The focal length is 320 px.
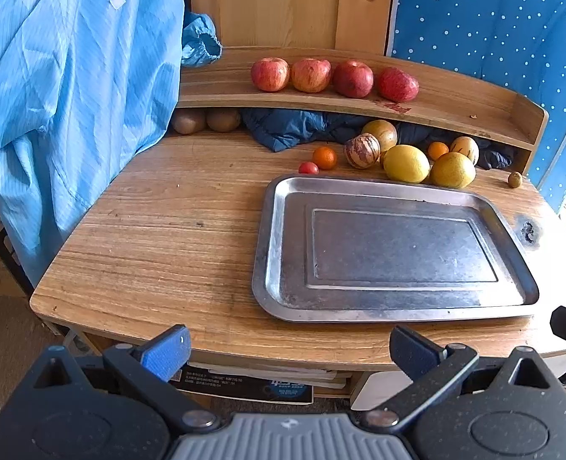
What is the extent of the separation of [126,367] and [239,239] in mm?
237

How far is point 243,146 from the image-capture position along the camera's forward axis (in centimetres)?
46.4

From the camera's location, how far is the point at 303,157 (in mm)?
445

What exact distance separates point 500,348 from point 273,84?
1.494 feet

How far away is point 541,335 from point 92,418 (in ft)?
1.139

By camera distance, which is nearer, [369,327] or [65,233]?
[369,327]

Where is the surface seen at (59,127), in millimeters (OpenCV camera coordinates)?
(-266, -127, 288)

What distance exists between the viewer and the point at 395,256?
0.299 meters

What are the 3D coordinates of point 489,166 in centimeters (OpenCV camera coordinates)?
(36.0, -11.7, 45.4)

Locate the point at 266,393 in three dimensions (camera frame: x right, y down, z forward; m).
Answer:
(-0.019, 0.187, 0.323)

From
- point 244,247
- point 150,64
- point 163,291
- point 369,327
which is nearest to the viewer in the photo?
point 369,327

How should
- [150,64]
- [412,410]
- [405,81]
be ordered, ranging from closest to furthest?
[412,410] → [150,64] → [405,81]

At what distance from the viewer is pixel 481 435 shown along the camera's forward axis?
1.72 inches

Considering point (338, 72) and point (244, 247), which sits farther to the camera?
point (338, 72)

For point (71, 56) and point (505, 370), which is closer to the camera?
point (505, 370)

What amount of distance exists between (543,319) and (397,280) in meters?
0.176

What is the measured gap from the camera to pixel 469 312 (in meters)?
0.229

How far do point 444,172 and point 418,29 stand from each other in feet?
0.906

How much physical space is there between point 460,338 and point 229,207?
0.898 feet

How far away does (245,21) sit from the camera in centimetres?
46.7

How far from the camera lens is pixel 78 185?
34.2 centimetres

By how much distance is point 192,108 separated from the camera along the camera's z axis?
1.556ft

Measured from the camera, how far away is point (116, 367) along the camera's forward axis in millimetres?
75
